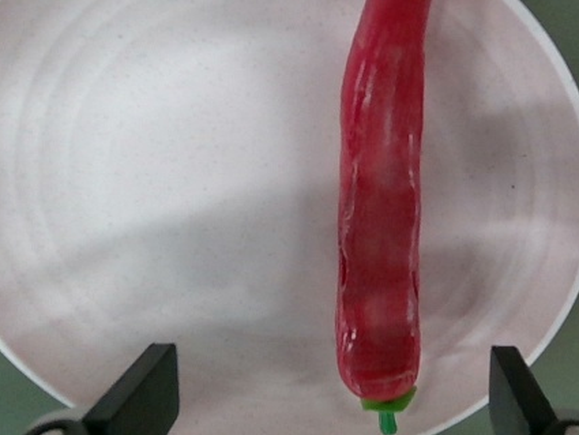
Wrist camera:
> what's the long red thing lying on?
a pale pinkish plate
> hmm, the pink plate near (x=135, y=165)... left of my hand or right? Return JSON.
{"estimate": "left"}
> Determine the displacement, expressed in the gripper frame, that brings the fingertips to the red chili pepper near (x=384, y=194). I need it in cm. Roughly is fine. Return JSON. Use signs: + is right and down and forward.
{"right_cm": 1, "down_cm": -5, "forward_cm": -1}
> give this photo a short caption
red chili pepper on a pale plate
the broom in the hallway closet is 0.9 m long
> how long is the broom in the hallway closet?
0.9 m
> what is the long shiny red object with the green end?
a red chili pepper
